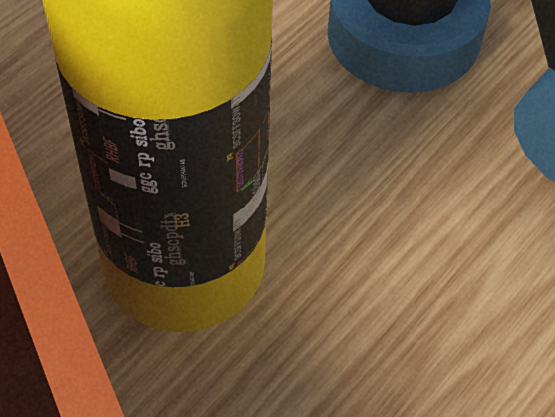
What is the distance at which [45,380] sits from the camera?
44.4 cm

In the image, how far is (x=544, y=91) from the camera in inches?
17.94

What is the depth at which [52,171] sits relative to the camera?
51.0 centimetres

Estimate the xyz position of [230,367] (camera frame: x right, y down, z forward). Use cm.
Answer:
(-2.0, 7.0, 45.3)

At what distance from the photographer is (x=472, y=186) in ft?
1.678

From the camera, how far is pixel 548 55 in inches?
18.24

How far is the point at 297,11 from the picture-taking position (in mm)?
576

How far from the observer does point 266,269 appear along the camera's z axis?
0.482 metres

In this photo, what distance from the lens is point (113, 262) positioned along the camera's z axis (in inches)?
17.06

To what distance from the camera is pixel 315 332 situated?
464 mm

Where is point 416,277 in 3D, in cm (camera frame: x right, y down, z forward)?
(6.4, 3.2, 48.1)
